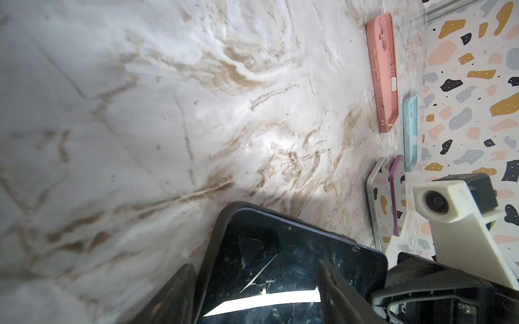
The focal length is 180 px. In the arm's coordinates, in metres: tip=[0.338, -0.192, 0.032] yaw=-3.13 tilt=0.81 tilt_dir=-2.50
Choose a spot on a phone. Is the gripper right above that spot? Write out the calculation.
Phone: at (397, 172)
Spot straight below the gripper: (242, 267)
Error right in the image ≈ 0.341 m
Error up in the image ≈ 0.042 m
Image right, in the arm's axes = (cos(yaw), sin(yaw)) = (cos(-3.13), sin(-3.13)) = (-1.000, -0.012)
Image up, in the arm's axes = (-sin(yaw), cos(yaw)) = (0.012, -1.000)
Move = error right · image right + error up · image up = 0.341 · (-1.000, -0.012) + 0.042 · (0.012, -1.000) = (-0.340, -0.046) m
Goal = tip + move = (0.338, -0.192) + (-0.340, -0.046) = (-0.002, -0.238) m
Length of the move = √((-0.340)² + (-0.046)²) = 0.343 m
Lined up (within 0.02 m)? 0.343 ≥ 0.02, so no
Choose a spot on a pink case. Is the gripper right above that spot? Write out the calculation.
Pink case: at (379, 27)
Spot straight below the gripper: (242, 267)
Error right in the image ≈ 0.235 m
Error up in the image ≈ 0.230 m
Image right, in the arm's axes = (cos(yaw), sin(yaw)) = (cos(-3.13), sin(-3.13)) = (-1.000, -0.012)
Image up, in the arm's axes = (-sin(yaw), cos(yaw)) = (0.012, -1.000)
Move = error right · image right + error up · image up = 0.235 · (-1.000, -0.012) + 0.230 · (0.012, -1.000) = (-0.232, -0.233) m
Goal = tip + move = (0.338, -0.192) + (-0.232, -0.233) = (0.106, -0.425) m
Length of the move = √((-0.232)² + (-0.233)²) = 0.329 m
Lined up (within 0.02 m)? 0.329 ≥ 0.02, so no
